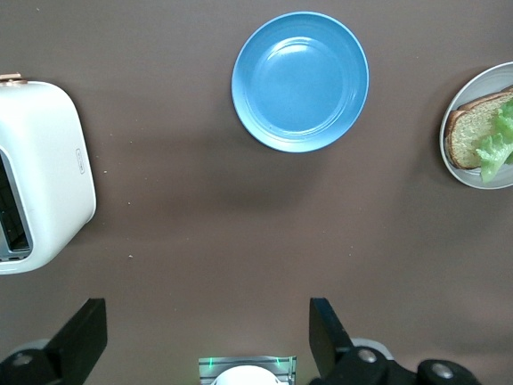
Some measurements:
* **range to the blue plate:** 0.513 m.
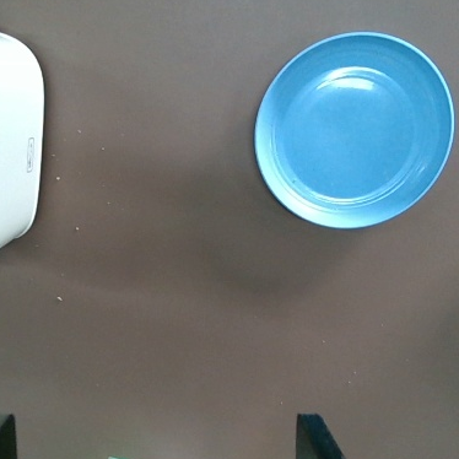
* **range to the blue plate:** 0.502 m.
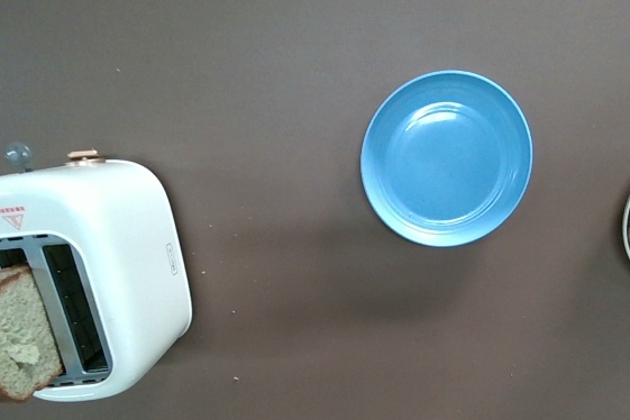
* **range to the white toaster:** 0.380 m.
